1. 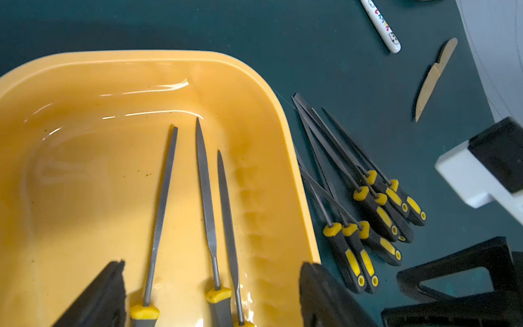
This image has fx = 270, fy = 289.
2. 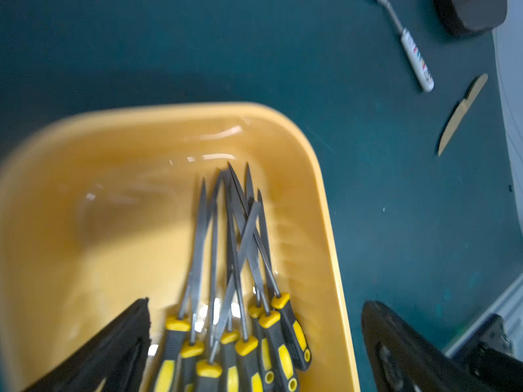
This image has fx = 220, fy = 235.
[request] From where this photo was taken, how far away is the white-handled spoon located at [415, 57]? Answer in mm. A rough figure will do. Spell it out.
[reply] two hundred ninety-one millimetres
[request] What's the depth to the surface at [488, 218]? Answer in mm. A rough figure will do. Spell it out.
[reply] three hundred eighty-four millimetres
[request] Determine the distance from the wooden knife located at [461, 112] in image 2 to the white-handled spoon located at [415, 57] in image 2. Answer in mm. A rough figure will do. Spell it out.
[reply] one hundred thirty-one millimetres
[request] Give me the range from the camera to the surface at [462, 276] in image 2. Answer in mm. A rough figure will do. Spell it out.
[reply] three hundred forty millimetres
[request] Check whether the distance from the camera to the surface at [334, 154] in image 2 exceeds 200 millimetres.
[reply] yes
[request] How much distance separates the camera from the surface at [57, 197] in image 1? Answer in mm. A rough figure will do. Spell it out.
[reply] one hundred forty-seven millimetres
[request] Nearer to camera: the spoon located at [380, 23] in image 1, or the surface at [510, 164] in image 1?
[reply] the surface at [510, 164] in image 1
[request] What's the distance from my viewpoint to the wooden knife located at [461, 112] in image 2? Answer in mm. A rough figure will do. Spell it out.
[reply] three hundred forty-five millimetres
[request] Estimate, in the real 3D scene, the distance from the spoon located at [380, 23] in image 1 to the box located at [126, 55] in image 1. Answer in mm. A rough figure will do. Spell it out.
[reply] three hundred forty-six millimetres
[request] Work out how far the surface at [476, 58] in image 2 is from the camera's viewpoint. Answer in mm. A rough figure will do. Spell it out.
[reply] three hundred eighty millimetres
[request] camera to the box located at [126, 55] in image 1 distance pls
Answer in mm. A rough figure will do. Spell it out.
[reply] one hundred twenty-five millimetres
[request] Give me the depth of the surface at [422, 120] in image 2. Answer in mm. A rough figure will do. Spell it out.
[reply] three hundred seven millimetres
